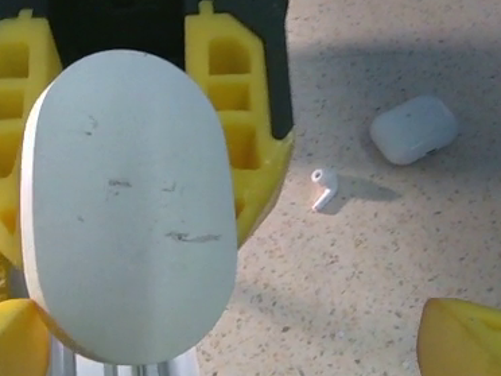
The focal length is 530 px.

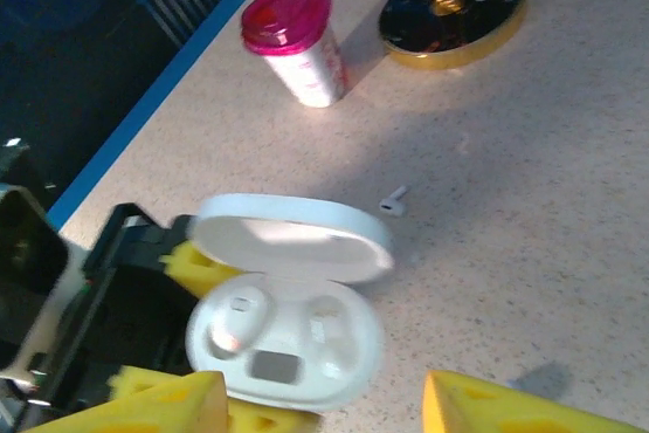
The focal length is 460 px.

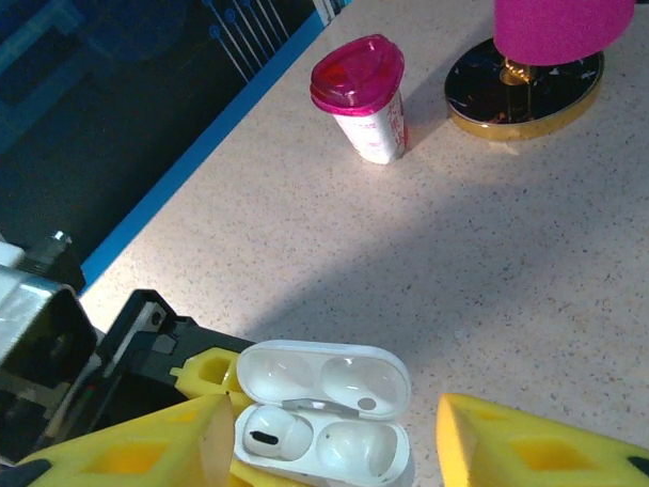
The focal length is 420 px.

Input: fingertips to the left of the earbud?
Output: No.
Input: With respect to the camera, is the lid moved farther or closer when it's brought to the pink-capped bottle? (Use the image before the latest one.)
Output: Farther.
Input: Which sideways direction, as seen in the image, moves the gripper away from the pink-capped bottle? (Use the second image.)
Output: Right.
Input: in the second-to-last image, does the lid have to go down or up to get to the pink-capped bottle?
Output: Up.
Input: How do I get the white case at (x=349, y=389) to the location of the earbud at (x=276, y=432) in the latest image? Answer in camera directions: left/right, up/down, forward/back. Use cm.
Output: Left: 2.3 centimeters, down: 1.3 centimeters and back: 0.3 centimeters.
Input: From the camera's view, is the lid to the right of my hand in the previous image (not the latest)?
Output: No.
